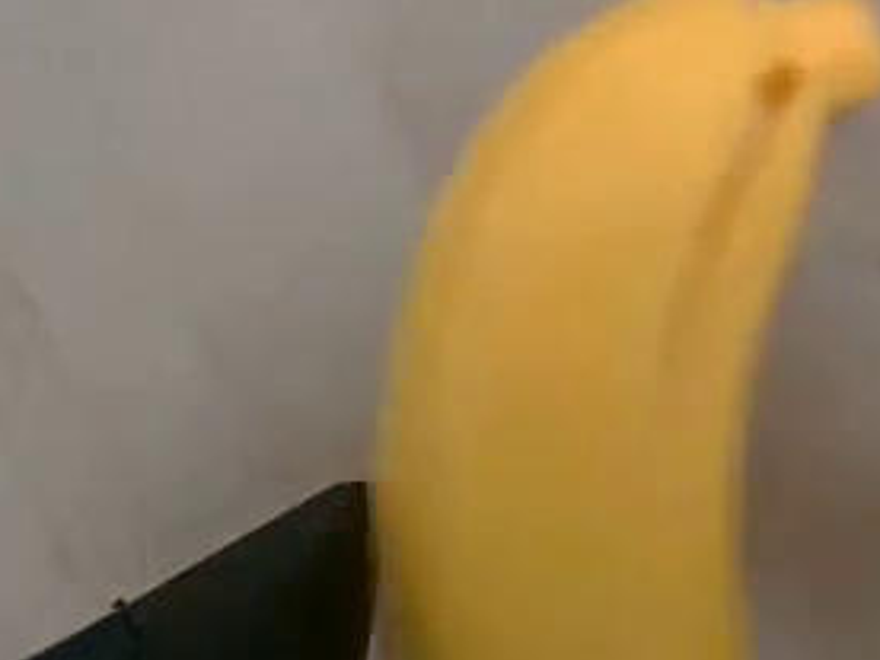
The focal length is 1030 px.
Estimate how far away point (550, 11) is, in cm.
11.7
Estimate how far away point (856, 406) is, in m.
0.114
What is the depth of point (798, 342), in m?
0.115
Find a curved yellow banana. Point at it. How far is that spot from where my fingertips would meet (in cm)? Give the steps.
Where the fingertips would meet: at (658, 521), depth ≈ 10.9 cm
Curved yellow banana: at (607, 243), depth ≈ 9.5 cm
Ahead = object depth − fingertip depth = 9.5 − 10.9 = -1.4 cm
Right of the fingertips ≈ -0.6 cm
Down from the fingertips ≈ -2.8 cm
Straight-line distance = √(ahead² + right² + down²) = √((-1.4)² + (-0.6)² + (-2.8)²) = 3.2 cm
